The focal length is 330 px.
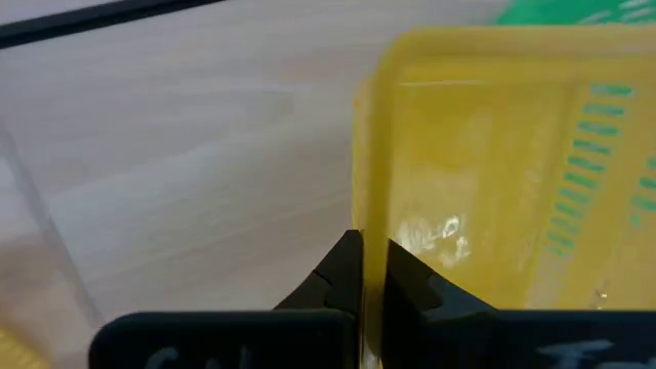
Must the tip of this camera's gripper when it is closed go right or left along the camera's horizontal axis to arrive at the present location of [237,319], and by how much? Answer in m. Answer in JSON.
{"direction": "left", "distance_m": 0.020}

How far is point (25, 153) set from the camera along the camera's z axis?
0.207m

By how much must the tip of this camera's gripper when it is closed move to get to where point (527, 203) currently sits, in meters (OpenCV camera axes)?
(0.089, -0.011, 0.057)

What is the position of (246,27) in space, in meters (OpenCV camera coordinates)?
(-0.049, -0.092, 0.189)

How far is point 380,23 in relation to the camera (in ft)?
0.687

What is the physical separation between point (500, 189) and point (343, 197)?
0.306ft

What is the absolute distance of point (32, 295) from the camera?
21.9 cm

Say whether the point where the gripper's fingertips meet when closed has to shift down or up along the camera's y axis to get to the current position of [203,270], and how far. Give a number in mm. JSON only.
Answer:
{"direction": "down", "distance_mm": 31}

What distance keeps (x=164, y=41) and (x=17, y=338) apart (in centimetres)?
21.9

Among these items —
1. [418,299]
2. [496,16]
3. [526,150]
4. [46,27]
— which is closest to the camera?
[418,299]

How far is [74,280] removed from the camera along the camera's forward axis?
0.223 metres

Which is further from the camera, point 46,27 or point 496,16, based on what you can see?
point 496,16

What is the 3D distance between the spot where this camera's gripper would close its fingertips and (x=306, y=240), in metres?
0.109

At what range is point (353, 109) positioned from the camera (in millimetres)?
212

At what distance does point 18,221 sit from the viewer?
0.211m

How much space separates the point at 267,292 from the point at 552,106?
18.8cm

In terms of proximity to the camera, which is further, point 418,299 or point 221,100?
point 221,100

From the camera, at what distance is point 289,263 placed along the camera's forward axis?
0.214 meters

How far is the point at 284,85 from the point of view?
19.8 centimetres

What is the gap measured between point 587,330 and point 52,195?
0.275m

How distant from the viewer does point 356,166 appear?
21.2 centimetres

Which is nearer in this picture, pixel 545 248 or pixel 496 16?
pixel 545 248

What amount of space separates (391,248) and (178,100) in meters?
0.154

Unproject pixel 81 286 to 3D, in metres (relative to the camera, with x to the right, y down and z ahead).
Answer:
(-0.171, 0.067, 0.225)

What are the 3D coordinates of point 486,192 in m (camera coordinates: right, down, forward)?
(0.077, 0.002, 0.163)

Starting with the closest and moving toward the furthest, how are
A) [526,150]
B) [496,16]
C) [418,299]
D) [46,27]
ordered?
[418,299], [526,150], [46,27], [496,16]

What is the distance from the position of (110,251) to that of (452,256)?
0.189m
